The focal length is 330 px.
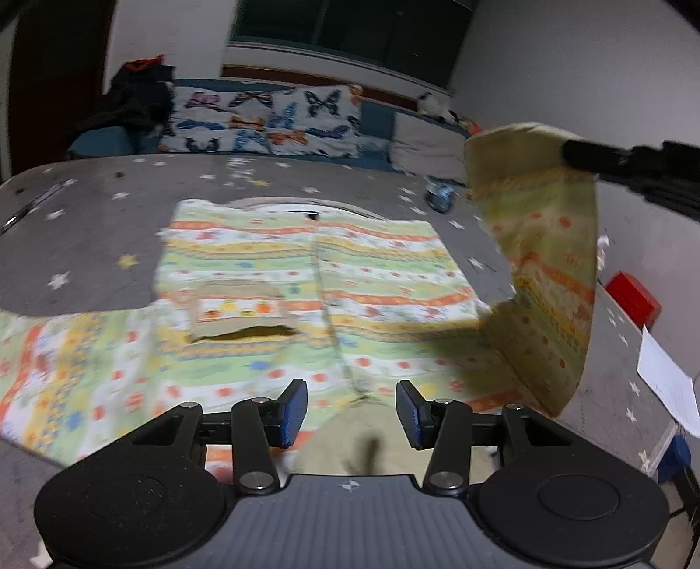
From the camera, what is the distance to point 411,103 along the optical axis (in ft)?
7.191

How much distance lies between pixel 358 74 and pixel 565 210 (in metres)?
2.732

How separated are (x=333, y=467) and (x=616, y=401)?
0.360 metres

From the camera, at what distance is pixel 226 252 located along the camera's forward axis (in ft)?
1.001

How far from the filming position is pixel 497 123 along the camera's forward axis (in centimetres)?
217.2

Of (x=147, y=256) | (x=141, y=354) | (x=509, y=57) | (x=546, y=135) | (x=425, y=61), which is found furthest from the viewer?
(x=425, y=61)

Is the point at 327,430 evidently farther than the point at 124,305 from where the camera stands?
No

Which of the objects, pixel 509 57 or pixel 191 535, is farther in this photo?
pixel 509 57

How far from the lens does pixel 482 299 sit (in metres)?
0.364

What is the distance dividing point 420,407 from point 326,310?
17.9cm

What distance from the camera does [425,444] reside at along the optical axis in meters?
0.096

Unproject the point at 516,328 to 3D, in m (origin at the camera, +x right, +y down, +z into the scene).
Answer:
(0.144, 0.018, 0.262)

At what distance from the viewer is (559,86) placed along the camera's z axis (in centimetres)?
156.2

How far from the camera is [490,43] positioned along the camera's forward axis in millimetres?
2009

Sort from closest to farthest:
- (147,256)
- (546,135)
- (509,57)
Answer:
(546,135) → (147,256) → (509,57)

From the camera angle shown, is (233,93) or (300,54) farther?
(300,54)

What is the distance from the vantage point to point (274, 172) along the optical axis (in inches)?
19.57

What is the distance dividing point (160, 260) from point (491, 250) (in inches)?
18.21

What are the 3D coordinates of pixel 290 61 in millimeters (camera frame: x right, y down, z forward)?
(-470, -1871, 1936)

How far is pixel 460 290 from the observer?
35.3 centimetres

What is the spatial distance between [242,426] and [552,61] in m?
2.799

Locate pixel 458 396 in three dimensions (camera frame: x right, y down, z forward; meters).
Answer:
(0.080, 0.068, 0.233)

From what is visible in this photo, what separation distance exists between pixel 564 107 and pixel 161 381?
2558mm
